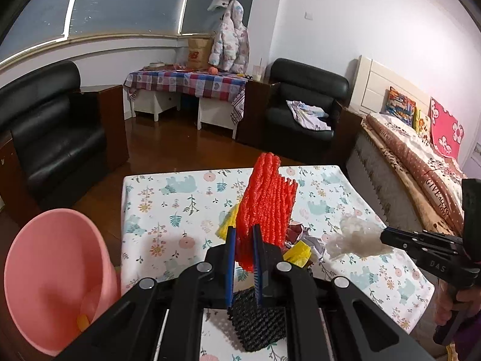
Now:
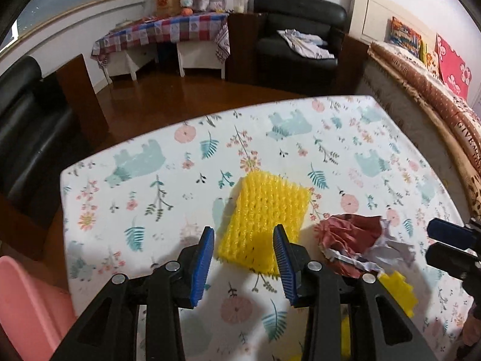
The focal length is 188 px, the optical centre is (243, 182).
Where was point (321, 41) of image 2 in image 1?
[322, 113]
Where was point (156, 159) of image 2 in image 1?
[192, 186]
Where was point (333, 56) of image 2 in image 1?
[330, 128]
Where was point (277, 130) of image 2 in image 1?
hidden
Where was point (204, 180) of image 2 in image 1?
[217, 202]
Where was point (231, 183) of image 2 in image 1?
[230, 205]
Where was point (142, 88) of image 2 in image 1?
[161, 130]
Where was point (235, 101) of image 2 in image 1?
[240, 161]
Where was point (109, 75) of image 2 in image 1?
[134, 109]
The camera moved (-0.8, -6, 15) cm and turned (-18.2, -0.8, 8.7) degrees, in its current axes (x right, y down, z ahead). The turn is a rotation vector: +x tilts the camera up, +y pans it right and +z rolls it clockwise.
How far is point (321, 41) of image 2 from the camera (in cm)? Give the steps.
Same point in image 1: (322, 113)
Lens distortion: too large to triangulate
Depth by eye: about 101.7 cm
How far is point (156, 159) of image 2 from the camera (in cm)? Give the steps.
Same point in image 1: (192, 186)
Lens distortion: too large to triangulate
Depth by eye: about 17.2 cm
